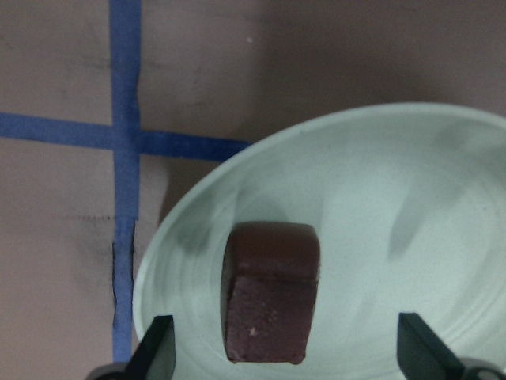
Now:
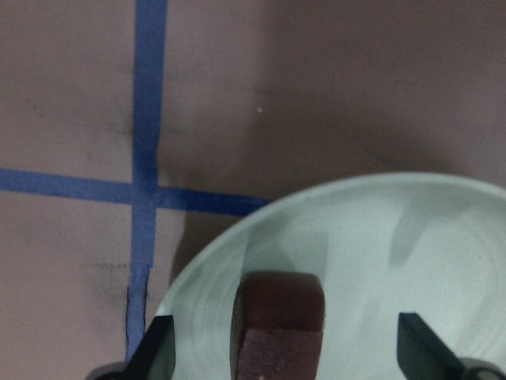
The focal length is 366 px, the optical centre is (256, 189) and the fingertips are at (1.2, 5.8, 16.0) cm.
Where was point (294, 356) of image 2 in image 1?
[287, 306]
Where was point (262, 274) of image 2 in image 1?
[253, 223]
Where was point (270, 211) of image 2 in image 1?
[261, 148]
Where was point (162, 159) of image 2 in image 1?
[144, 98]
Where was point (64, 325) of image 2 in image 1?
[47, 284]
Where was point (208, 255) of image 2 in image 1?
[192, 201]
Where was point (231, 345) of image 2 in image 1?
[221, 299]
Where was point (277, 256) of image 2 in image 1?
[270, 207]
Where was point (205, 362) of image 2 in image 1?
[197, 321]
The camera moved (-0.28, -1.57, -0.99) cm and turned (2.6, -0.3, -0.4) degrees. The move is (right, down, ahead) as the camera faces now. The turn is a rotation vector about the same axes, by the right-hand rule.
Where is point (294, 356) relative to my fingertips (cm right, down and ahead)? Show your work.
Match in image 1: (287, 306)
Lens distortion: small
Without the rotation = (287, 306) rotated by (-2.6, 0.3, 0.4) degrees = (289, 325)
Parallax in y = 325 - 356 = -31 px
Pixels from centre = 325 - 189 = 136 px
Depth = (focal length · move down - pixels from centre · move ahead) / parallax = (366 · (-1.57) - 136 · (-0.99)) / (-31) = (-574.62 - (-134.64)) / (-31) = -439.98 / (-31) = 14.2 cm
Right of the camera = (x - centre x) · depth / focal length = (294 - 256) · 14.2 / 366 = 1.5 cm
Down from the camera = (y - centre y) · depth / focal length = (356 - 189) · 14.2 / 366 = 6.5 cm
From the fingertips = (right, down, depth) - fingertips = (1.5, 6.5, 14.2) - (1.2, 5.8, 16.0) = (0.3, 0.7, -1.8) cm
Between the fingers? yes
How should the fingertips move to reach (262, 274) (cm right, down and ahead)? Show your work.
Match in image 1: (253, 223)
Lens distortion: small
Without the rotation = (253, 223) rotated by (-2.6, 0.3, 0.4) degrees = (255, 240)
Parallax in y = 240 - 274 = -34 px
Pixels from centre = 240 - 189 = 51 px
Depth = (focal length · move down - pixels from centre · move ahead) / parallax = (366 · (-1.57) - 51 · (-0.99)) / (-34) = (-574.62 - (-50.49)) / (-34) = -524.13 / (-34) = 15.4 cm
Right of the camera = (x - centre x) · depth / focal length = (262 - 256) · 15.4 / 366 = 0.3 cm
Down from the camera = (y - centre y) · depth / focal length = (274 - 189) · 15.4 / 366 = 3.6 cm
From the fingertips = (right, down, depth) - fingertips = (0.3, 3.6, 15.4) - (1.2, 5.8, 16.0) = (-0.9, -2.2, -0.6) cm
Between the fingers? no
